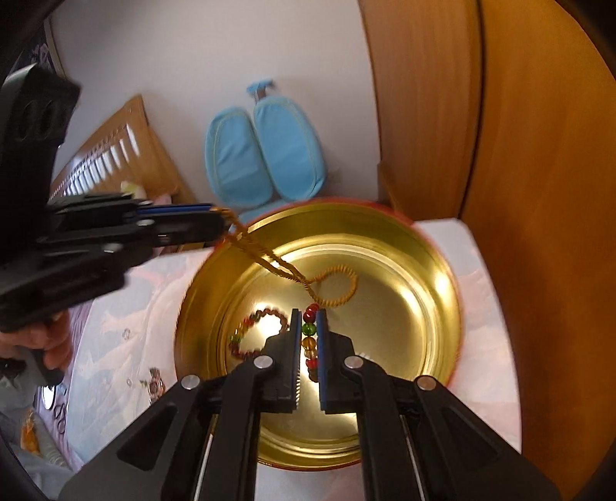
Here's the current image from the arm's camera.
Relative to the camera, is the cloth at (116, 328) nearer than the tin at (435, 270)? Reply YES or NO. NO
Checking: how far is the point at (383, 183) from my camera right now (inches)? 41.0
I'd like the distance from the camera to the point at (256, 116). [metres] 0.682
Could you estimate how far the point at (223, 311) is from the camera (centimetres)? 28.4
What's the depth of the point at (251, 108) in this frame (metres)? 0.884
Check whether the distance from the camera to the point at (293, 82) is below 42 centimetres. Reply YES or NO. NO
